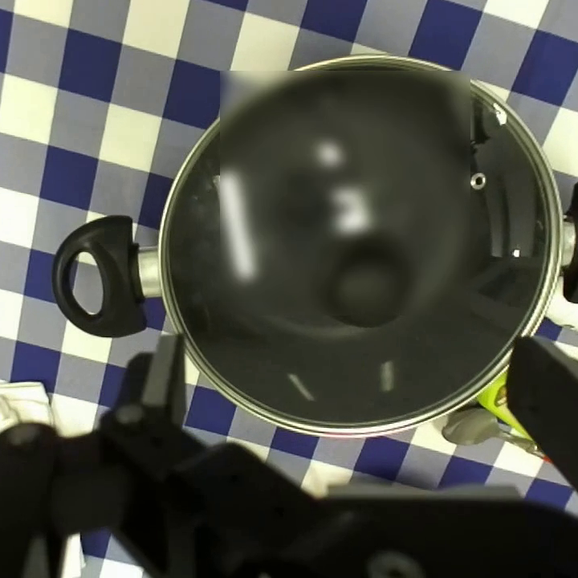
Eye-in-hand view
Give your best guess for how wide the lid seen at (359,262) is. 0.244 m
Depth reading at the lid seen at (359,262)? 0.329 m
